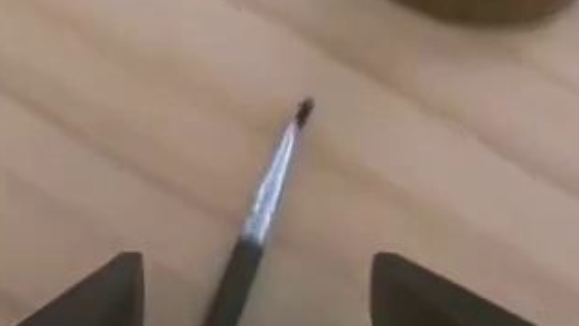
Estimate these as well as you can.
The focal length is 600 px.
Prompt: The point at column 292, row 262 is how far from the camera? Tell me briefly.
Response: It's about 12.7cm away.

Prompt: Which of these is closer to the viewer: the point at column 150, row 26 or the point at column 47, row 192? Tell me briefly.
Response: Pretty sure it's the point at column 47, row 192.

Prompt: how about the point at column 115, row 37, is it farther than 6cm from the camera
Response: yes

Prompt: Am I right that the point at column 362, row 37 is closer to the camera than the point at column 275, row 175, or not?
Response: no

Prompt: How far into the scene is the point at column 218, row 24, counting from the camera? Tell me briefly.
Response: I'd say 15.0cm.

